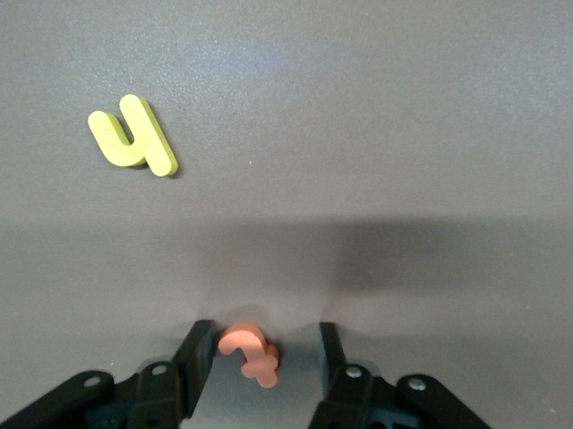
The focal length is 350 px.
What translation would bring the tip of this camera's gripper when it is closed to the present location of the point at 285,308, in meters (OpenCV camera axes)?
(0.009, -0.019, -0.011)

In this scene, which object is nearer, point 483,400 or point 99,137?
point 99,137

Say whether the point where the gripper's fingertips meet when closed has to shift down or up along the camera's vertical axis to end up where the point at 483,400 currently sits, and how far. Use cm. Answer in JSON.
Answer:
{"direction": "down", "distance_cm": 2.5}

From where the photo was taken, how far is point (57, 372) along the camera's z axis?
16.0 cm

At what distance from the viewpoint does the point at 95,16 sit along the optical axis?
13.7cm

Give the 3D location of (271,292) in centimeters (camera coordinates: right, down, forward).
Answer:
(-0.7, 3.4, 15.1)

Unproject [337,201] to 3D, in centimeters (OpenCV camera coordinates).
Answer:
(2.1, -0.6, 14.5)

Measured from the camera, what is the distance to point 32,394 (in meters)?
0.161

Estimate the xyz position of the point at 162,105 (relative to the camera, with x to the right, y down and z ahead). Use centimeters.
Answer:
(-5.2, -4.5, 14.1)

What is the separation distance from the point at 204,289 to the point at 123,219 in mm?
46

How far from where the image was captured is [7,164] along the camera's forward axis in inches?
5.75

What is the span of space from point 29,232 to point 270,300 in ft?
0.359

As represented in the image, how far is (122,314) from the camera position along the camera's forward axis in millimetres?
155

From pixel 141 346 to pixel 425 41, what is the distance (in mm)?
177

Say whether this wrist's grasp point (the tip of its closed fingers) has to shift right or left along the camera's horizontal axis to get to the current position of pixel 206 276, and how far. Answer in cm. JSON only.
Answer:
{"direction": "left", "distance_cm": 2.5}

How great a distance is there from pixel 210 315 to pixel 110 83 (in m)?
0.107

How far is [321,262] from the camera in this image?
0.149 meters

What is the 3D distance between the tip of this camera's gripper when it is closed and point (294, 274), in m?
0.039

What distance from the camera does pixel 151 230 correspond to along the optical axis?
149mm

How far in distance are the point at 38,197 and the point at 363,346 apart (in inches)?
6.16

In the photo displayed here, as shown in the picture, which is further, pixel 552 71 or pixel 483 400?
pixel 483 400

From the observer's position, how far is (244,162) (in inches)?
5.65

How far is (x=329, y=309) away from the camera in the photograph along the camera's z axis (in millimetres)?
152
